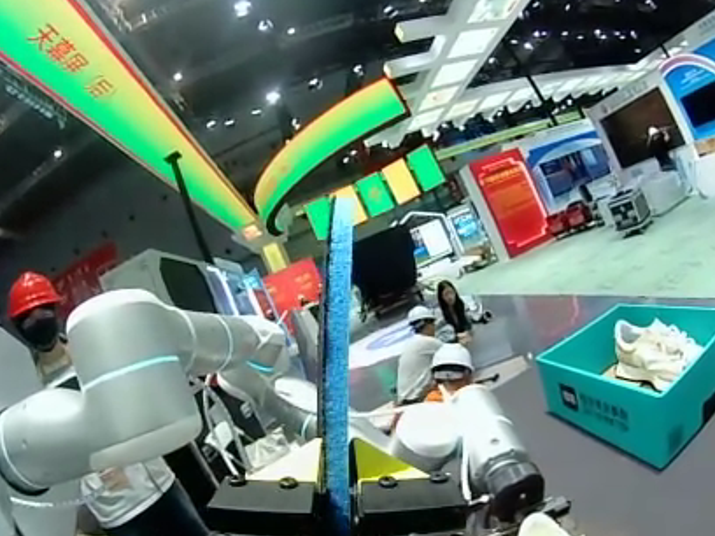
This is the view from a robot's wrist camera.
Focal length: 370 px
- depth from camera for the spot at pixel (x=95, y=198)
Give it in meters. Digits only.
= 6.39
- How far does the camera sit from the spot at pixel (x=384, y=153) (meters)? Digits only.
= 8.57
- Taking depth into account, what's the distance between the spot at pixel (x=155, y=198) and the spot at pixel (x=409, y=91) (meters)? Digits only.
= 6.16
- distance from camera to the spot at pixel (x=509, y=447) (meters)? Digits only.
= 0.46
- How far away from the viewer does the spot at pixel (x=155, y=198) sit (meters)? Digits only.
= 6.97
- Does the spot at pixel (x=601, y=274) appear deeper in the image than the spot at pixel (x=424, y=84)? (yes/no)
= No
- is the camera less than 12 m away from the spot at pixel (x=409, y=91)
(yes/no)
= Yes
